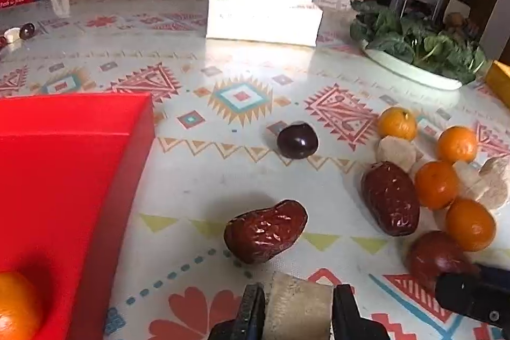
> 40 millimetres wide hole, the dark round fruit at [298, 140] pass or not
Yes
